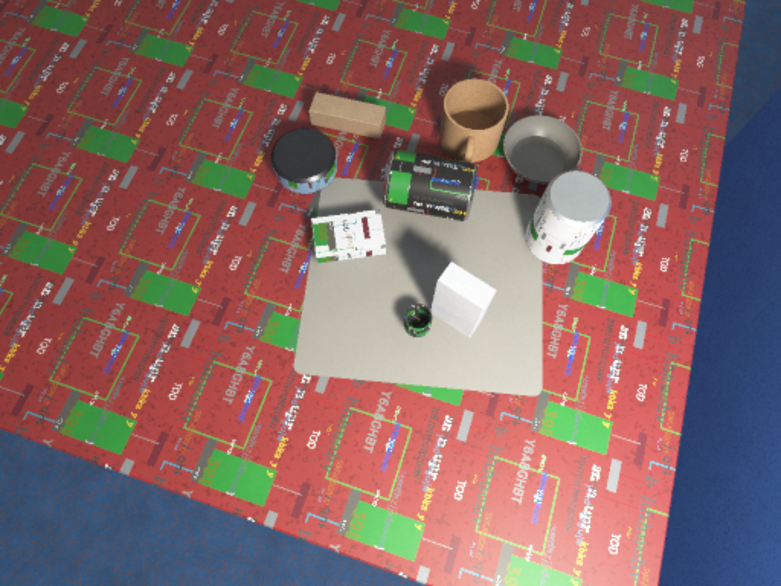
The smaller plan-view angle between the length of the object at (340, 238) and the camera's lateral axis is 9 deg.
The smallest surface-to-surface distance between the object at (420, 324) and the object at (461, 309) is 6 millimetres.
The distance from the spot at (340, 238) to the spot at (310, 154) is 125 millimetres.
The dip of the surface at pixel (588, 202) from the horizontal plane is 0 deg.
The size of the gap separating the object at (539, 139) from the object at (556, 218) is 33 millimetres.
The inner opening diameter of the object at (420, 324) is 29 millimetres.
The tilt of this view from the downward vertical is 21 deg.
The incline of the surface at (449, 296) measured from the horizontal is 89 deg.
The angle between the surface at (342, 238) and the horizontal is 0 deg.
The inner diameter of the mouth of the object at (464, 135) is 78 millimetres.
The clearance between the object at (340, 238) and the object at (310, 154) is 50 millimetres.
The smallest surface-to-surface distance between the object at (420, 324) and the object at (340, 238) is 86 millimetres.
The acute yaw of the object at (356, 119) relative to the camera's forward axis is 77 deg.
